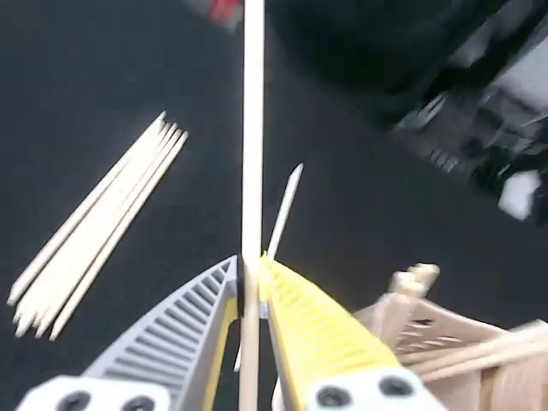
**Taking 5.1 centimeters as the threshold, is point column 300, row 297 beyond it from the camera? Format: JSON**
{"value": true}

